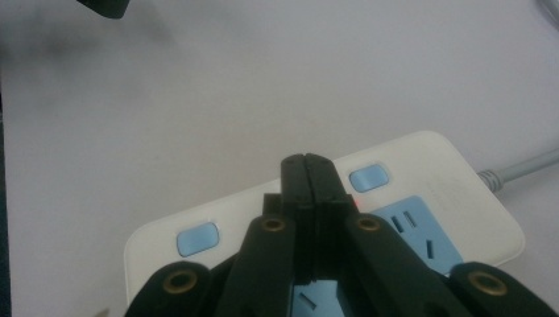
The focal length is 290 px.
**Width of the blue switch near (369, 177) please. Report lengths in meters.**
~0.010 m

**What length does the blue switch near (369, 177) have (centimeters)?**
~1.7 cm

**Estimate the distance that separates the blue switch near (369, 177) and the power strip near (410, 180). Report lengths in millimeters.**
~19 mm

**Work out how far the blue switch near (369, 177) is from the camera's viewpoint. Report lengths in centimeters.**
~13.8 cm

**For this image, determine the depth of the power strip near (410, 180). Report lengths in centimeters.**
~13.7 cm

